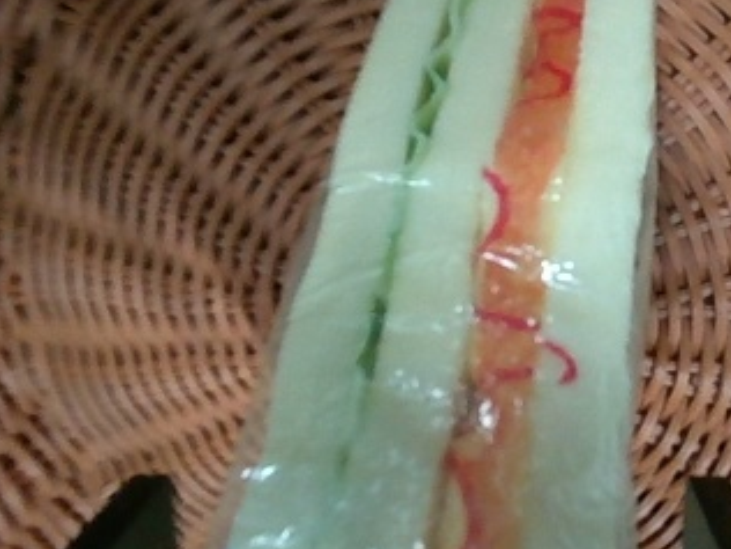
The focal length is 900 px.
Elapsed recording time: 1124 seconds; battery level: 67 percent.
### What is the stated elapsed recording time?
1124 seconds

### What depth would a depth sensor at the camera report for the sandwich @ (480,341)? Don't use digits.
Thirteen centimetres.

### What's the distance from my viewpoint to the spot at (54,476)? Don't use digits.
Twenty-four centimetres.

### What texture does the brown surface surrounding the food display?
It displays a woven, wicker-like texture.

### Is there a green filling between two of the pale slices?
Yes, there is.

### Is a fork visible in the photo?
No, there is no fork visible in the photo.

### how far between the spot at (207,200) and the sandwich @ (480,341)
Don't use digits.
Eleven centimetres.

